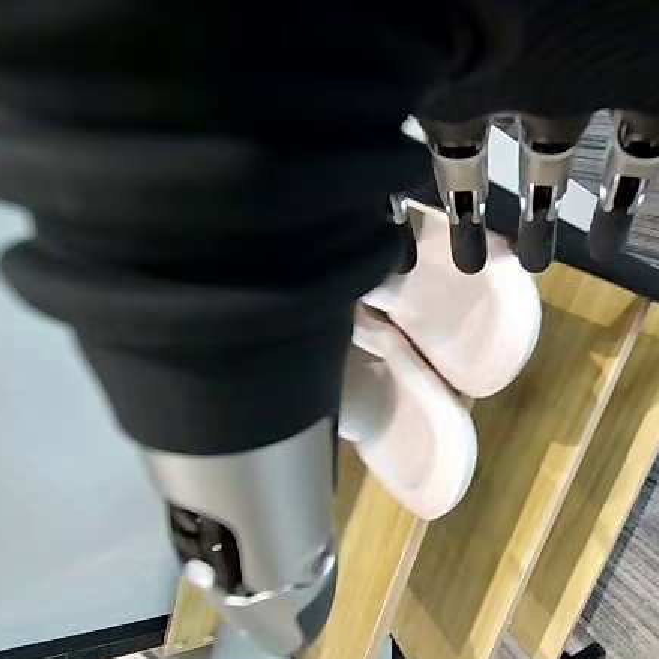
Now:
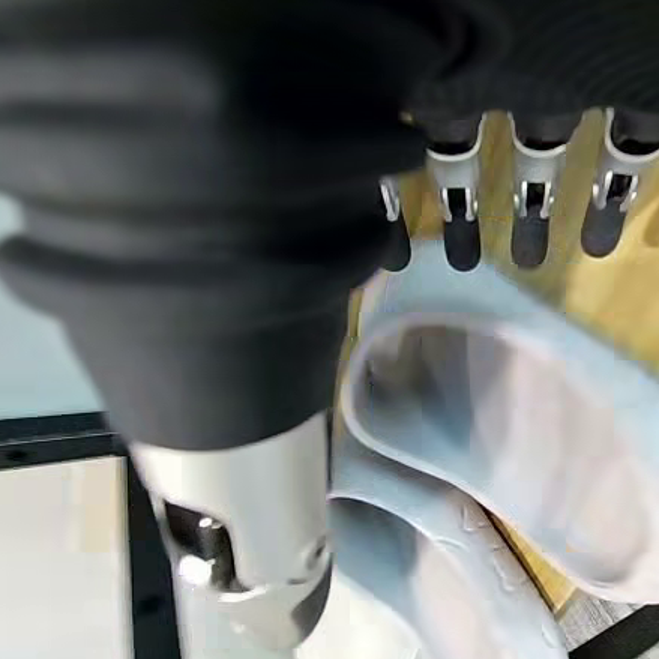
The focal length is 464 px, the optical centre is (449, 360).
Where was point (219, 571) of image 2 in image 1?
on the gripper
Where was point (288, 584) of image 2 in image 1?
on the gripper
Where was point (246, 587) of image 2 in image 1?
on the gripper
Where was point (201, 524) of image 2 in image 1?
on the gripper
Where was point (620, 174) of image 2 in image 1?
on the gripper
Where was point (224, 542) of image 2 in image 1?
on the gripper
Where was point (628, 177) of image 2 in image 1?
on the gripper
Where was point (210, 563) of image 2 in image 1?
on the gripper
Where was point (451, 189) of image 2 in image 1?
on the gripper
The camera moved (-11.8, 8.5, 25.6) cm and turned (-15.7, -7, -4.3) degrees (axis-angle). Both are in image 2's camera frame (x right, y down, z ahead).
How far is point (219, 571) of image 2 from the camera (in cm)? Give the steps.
Match in image 1: it moves with the camera, so can't triangulate
Depth by eye ≈ 6.4 cm
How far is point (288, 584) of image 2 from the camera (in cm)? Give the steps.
Match in image 1: it moves with the camera, so can't triangulate
Depth by eye ≈ 7.1 cm
